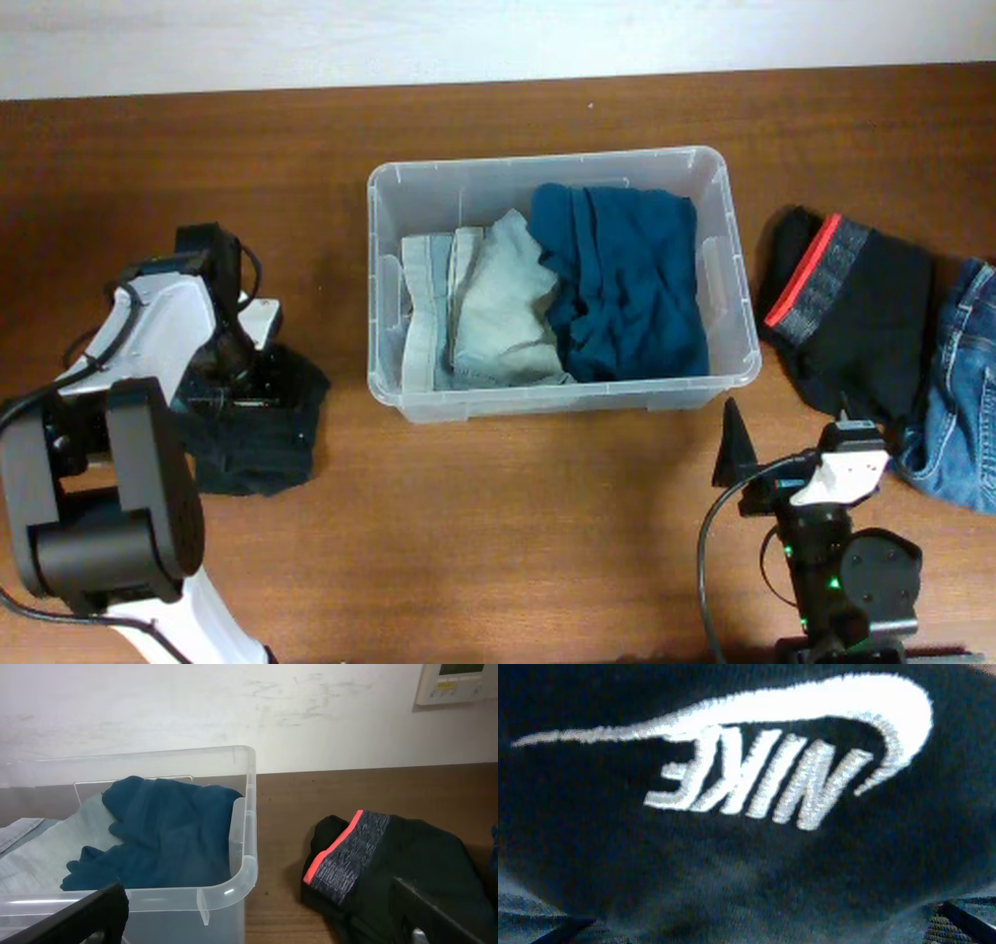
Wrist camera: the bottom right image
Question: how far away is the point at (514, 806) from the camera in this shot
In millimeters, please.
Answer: about 72 mm

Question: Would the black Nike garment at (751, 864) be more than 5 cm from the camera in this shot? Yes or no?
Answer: yes

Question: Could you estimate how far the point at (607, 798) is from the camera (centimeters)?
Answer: about 7.1 cm

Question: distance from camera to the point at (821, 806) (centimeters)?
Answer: about 7.0 cm

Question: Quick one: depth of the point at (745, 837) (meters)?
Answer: about 0.074 m

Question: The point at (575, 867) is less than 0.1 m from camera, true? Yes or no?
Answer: yes

